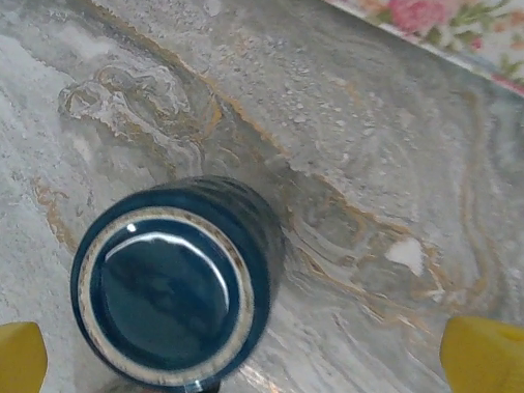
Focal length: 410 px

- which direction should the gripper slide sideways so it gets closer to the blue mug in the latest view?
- Left
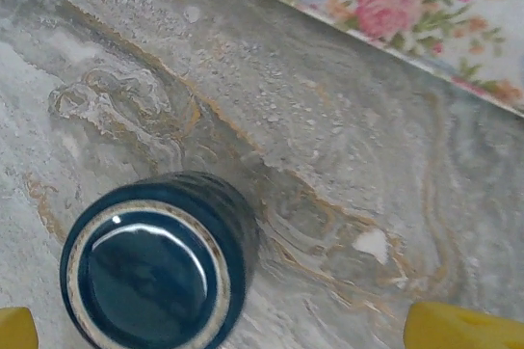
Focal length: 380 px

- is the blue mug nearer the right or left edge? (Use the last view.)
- Left
